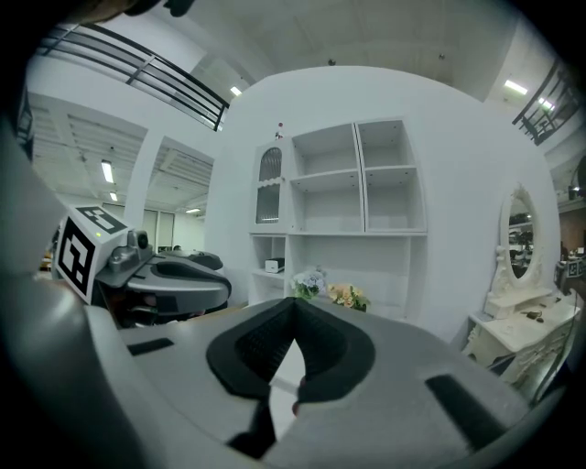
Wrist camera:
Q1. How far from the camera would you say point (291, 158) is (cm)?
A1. 83.6 centimeters

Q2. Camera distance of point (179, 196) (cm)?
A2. 393.0 centimeters

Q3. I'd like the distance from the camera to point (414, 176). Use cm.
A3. 53.4 centimeters

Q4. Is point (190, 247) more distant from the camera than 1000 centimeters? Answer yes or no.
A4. no

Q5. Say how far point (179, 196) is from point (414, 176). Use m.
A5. 5.847 meters

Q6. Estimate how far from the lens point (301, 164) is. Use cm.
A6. 97.4 centimeters

